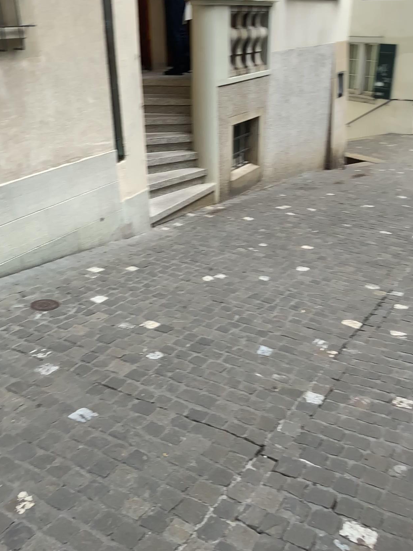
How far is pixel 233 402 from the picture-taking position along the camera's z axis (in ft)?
8.46

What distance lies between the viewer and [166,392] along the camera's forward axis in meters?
2.61

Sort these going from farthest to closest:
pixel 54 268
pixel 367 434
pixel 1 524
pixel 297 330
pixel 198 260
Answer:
1. pixel 198 260
2. pixel 54 268
3. pixel 297 330
4. pixel 367 434
5. pixel 1 524

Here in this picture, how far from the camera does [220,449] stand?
2.25 m

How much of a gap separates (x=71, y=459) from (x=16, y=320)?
1328 millimetres

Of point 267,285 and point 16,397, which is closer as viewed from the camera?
point 16,397

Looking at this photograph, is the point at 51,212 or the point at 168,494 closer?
the point at 168,494

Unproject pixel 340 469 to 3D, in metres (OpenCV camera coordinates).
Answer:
(0.55, 0.80, 2.15)

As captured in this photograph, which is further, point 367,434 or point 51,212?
point 51,212

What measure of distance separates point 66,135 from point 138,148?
0.91m

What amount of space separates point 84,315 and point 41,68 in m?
1.79

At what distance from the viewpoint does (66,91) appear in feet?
13.0

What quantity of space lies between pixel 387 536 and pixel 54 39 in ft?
12.0

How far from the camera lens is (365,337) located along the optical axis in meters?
3.36

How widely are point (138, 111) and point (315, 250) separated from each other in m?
2.07

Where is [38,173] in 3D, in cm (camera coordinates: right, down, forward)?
(-124, -76, 391)

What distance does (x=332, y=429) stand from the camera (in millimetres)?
2417

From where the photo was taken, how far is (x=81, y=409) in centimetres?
242

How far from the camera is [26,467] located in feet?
6.76

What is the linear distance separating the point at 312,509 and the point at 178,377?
1.02 m

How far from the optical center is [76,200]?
430 cm

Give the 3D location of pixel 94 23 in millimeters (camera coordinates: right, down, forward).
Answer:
(-868, -1938, 4075)

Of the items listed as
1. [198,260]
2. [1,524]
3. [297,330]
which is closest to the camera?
[1,524]
